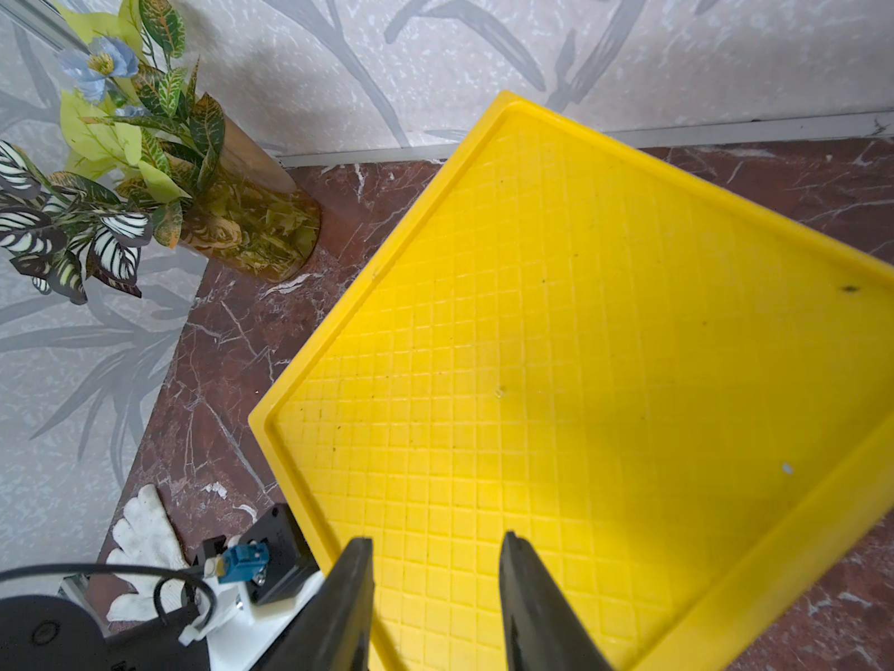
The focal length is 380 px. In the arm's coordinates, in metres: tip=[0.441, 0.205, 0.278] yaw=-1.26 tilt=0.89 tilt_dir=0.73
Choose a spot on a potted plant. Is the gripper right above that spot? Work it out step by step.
Potted plant: at (203, 192)
Where the gripper would land: (495, 530)
Gap right in the picture ~ -0.331 m
Gap up in the picture ~ 0.286 m
Picture right, in the arm's axes = (cos(yaw), sin(yaw)) = (cos(-1.26), sin(-1.26)) = (0.306, -0.952)
Picture up, in the arm's axes = (-sin(yaw), cos(yaw)) = (0.952, 0.306)
Move = gap right * picture right + gap up * picture up = -0.331 * (0.306, -0.952) + 0.286 * (0.952, 0.306) = (0.171, 0.403) m
Target = tip + move = (0.441, 0.205) + (0.171, 0.403) = (0.612, 0.608) m
Distance to move = sqrt(0.171**2 + 0.403**2) = 0.438 m
Lined up (within 0.02 m)? 0.438 >= 0.02, so no
